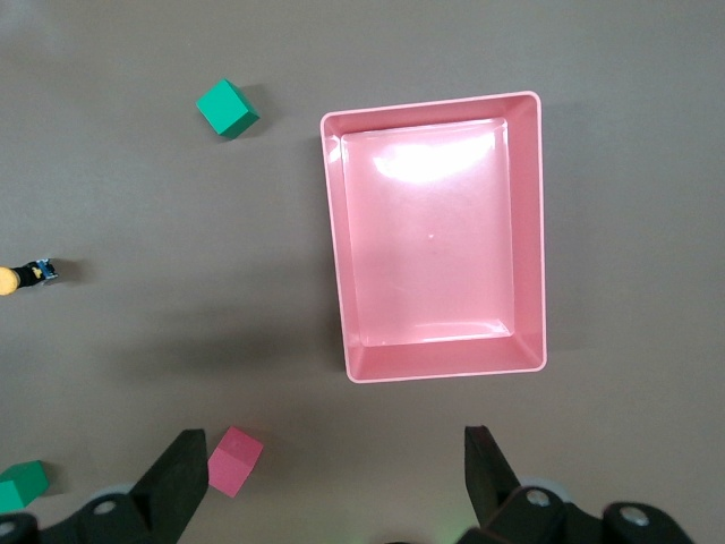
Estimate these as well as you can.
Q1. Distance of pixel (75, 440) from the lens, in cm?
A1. Its depth is about 69.8 cm.

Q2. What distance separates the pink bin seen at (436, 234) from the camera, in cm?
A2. I'd estimate 60.0 cm.

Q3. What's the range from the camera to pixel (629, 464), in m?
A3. Estimated at 0.649 m.

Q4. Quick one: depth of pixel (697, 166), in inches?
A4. Estimated at 22.1 in.

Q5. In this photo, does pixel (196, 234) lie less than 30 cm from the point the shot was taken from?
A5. no

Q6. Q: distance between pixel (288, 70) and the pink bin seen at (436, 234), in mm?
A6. That's roughly 291 mm.

